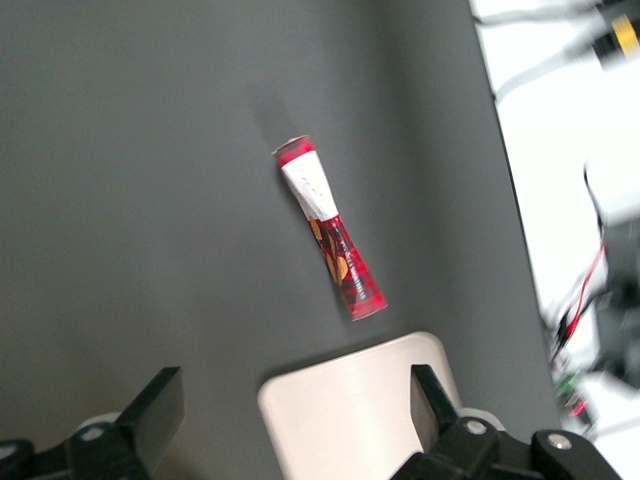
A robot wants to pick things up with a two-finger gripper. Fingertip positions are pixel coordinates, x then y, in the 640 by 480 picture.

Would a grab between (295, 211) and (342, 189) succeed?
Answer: Yes

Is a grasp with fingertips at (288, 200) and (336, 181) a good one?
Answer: No

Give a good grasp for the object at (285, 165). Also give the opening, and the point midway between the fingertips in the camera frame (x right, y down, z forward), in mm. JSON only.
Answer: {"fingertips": [[314, 239], [351, 222]], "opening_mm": 48, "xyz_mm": [12, -17, 456]}

